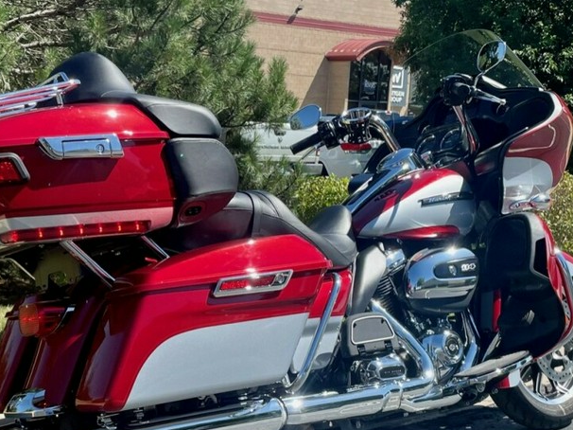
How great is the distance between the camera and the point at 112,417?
276cm

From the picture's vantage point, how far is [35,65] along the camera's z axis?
23.4 feet

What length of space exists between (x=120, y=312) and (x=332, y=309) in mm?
916

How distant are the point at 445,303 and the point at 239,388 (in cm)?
123

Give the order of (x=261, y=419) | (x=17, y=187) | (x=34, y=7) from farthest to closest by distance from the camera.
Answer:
(x=34, y=7)
(x=261, y=419)
(x=17, y=187)

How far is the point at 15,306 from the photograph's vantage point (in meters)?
3.16

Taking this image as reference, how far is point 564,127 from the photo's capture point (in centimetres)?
416

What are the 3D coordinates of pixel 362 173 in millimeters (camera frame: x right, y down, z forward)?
(389, -210, 4348)

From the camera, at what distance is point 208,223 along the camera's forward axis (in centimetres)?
301

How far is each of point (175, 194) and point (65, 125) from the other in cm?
43

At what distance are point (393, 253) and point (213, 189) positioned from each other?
1.23 m

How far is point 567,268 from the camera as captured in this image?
4.24 metres

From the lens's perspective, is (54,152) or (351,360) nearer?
(54,152)

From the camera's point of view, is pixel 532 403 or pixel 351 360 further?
pixel 532 403

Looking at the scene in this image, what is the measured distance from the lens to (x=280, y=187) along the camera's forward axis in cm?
771

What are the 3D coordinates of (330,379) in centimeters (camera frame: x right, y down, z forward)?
(18, 68, 346)

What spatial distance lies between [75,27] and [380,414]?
4.56m

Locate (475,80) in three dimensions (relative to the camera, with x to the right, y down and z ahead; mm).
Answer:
(914, -649, 4173)

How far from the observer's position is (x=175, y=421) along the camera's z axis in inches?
111

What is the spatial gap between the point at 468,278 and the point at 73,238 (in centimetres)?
193

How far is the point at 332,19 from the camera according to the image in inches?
1059

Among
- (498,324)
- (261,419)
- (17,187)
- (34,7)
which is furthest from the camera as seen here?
(34,7)

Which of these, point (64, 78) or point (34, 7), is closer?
point (64, 78)
